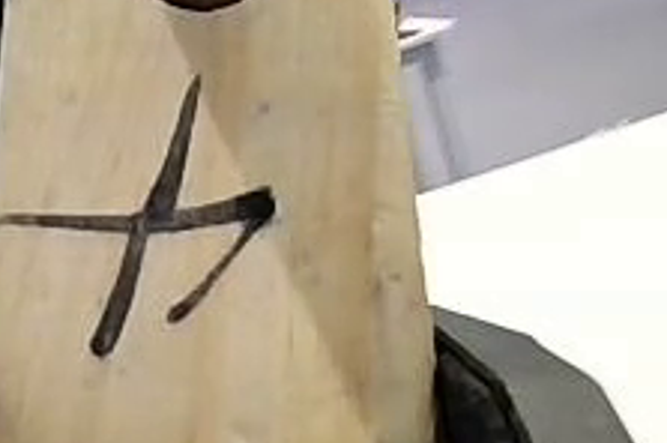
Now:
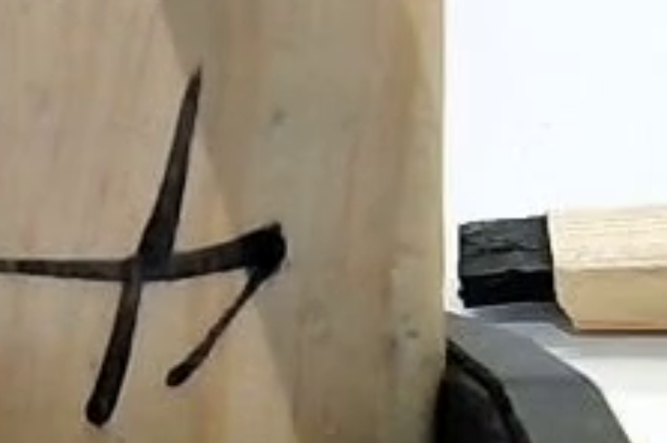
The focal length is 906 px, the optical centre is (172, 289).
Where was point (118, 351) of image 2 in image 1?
moved
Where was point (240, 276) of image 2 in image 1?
moved
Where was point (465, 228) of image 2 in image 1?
out of view
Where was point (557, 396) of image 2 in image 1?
on the gripper
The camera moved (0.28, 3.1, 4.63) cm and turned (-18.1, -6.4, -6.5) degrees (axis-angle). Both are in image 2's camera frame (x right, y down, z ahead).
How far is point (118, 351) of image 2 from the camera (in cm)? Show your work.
Same point in image 1: it moved, so can't triangulate
Estimated depth ≈ 7.8 cm
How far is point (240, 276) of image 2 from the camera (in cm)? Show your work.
Same point in image 1: it moved, so can't triangulate
Estimated depth ≈ 7.6 cm
